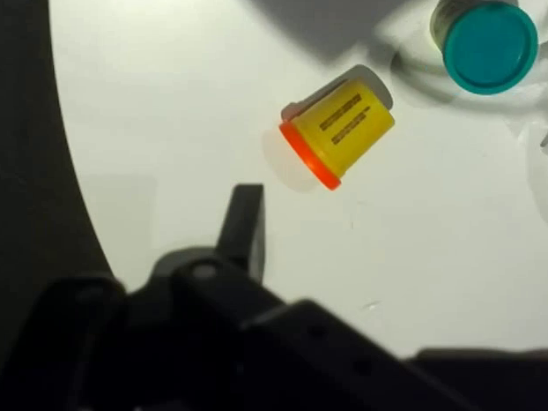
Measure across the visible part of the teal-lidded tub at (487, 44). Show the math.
True span ≈ 5.1 cm
Edges: (473, 92), (491, 0)
Apparent span = √((491 − 473)² + (92 − 0)²) = 94 px
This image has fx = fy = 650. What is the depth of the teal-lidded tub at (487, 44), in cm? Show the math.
Depth = focal length × true span ÷ apparent span = 650 × 5.1 ÷ 94 = 35.3 cm
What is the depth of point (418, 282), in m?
0.47
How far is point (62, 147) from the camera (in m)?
1.22
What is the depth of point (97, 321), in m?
0.10
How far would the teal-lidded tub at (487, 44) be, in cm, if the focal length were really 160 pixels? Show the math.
Depth = focal length × true span ÷ apparent span = 160 × 5.1 ÷ 94 = 8.7 cm
